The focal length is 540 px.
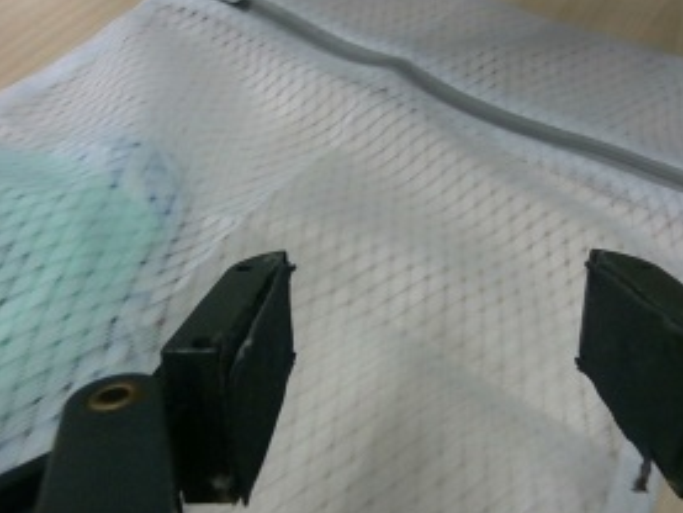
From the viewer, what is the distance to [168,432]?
64 millimetres

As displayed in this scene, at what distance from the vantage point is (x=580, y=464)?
0.140m

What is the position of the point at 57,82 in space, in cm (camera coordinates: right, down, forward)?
(-12.3, -7.6, 24.7)

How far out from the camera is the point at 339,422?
157 mm

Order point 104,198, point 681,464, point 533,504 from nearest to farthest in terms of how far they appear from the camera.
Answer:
1. point 681,464
2. point 533,504
3. point 104,198

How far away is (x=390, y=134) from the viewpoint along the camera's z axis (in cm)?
22.3

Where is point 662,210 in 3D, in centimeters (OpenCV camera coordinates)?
(12.3, -1.8, 19.3)

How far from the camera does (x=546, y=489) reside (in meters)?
0.138

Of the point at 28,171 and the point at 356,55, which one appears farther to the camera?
the point at 356,55

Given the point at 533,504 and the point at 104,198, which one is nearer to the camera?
the point at 533,504

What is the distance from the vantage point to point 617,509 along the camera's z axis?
0.131 meters

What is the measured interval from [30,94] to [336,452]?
7.93 inches

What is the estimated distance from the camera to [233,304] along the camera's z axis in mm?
82

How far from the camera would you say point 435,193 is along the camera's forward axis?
203 millimetres

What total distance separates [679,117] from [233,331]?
23.8 centimetres

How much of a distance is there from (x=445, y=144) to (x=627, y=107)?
9.0 cm

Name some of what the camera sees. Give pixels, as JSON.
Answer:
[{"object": "white mesh laundry bag", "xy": [467, 201]}]

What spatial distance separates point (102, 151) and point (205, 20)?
101 mm
